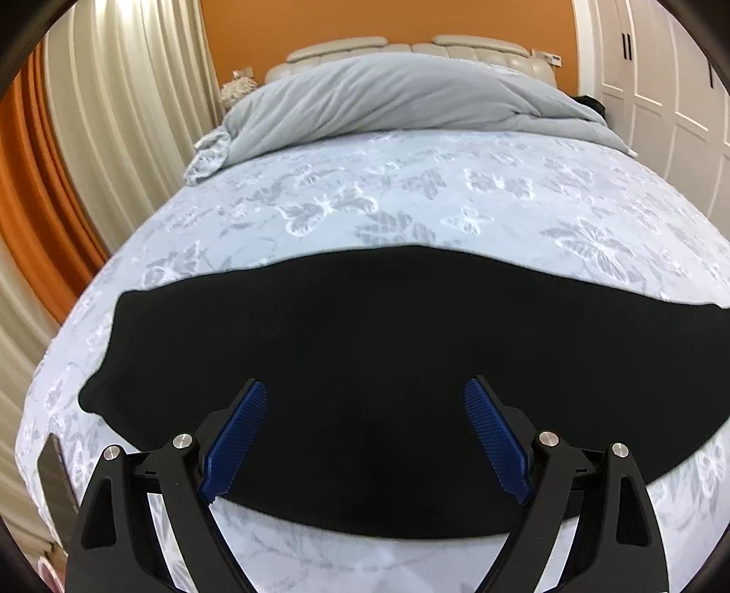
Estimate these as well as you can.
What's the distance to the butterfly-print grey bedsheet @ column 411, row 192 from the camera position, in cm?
Roughly 40.2 centimeters from the viewpoint.
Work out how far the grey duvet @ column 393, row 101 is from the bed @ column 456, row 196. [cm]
50.5 centimeters or so.
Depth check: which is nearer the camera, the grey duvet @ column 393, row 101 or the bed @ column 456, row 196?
the bed
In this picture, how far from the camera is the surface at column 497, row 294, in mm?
Around 215 millimeters.
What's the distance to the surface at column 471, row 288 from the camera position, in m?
The surface at column 471, row 288 sits about 0.222 meters away.
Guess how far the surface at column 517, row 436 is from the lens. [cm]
Depth: 7.1 centimeters.
